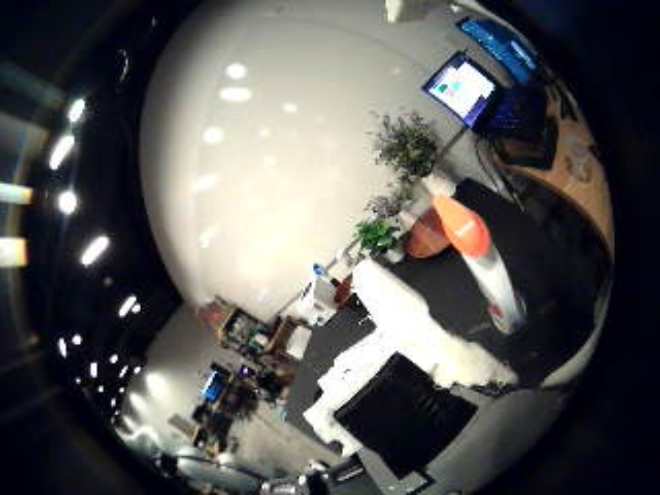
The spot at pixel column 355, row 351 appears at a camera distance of 39.6 cm.
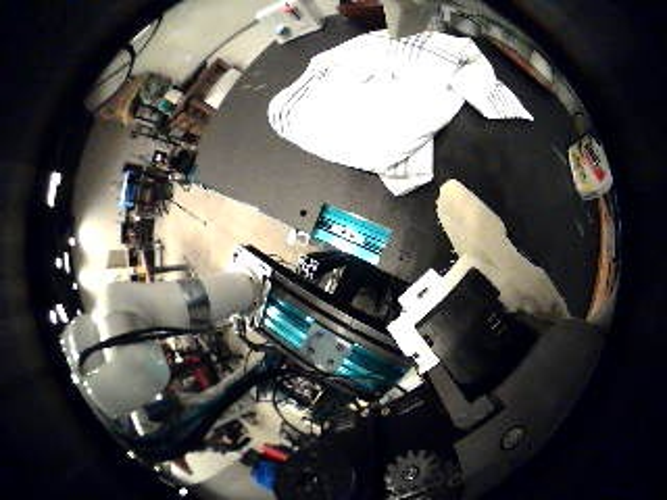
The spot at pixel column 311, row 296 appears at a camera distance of 29.3 cm.
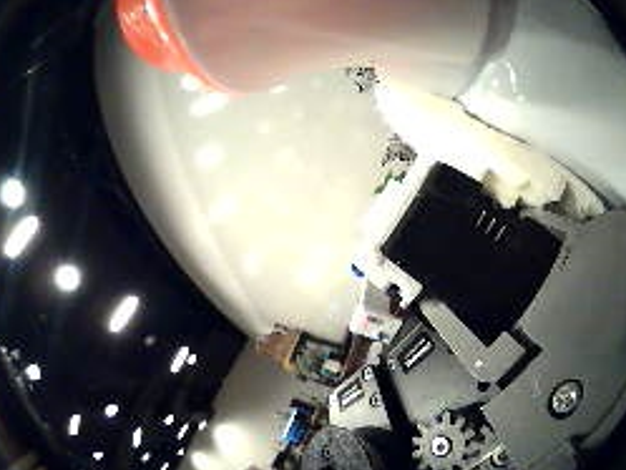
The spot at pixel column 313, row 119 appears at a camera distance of 60.5 cm.
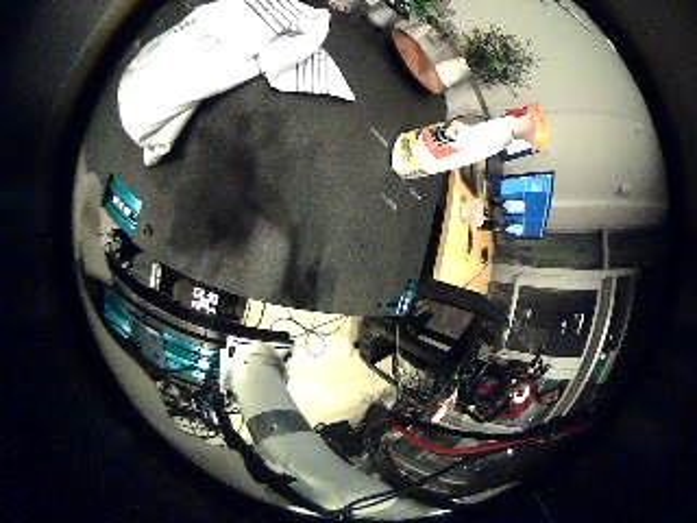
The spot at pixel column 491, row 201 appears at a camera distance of 122.6 cm.
